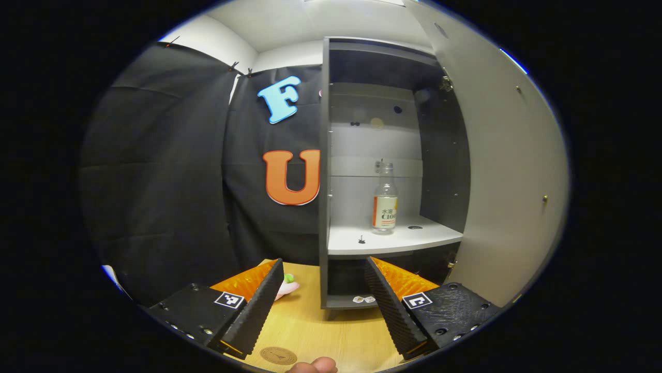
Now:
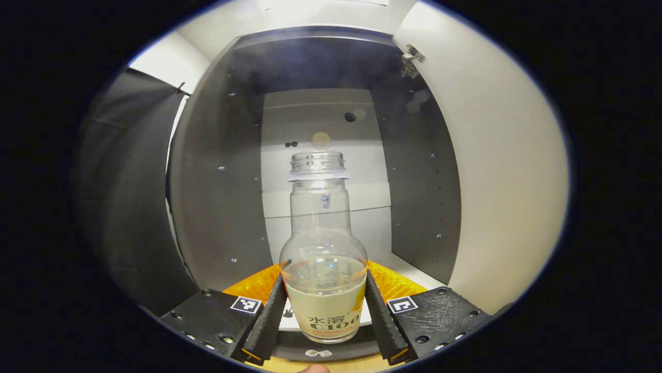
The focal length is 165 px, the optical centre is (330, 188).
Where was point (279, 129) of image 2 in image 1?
[345, 111]
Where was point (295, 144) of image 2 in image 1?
[357, 124]
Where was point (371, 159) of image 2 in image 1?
[411, 142]
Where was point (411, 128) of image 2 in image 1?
[442, 124]
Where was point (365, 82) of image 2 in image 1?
[411, 84]
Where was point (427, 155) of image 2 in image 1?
[451, 143]
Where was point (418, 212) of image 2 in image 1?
[442, 181]
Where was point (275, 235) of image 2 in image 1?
[337, 190]
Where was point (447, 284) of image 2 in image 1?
[460, 230]
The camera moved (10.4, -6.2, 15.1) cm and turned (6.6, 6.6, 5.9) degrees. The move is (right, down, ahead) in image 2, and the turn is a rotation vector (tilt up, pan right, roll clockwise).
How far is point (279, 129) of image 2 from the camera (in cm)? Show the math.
Match in image 1: (345, 111)
Lens distortion: too large to triangulate
Estimated depth ≈ 42.0 cm
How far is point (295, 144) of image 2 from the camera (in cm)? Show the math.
Match in image 1: (357, 124)
Lens distortion: too large to triangulate
Estimated depth ≈ 41.9 cm
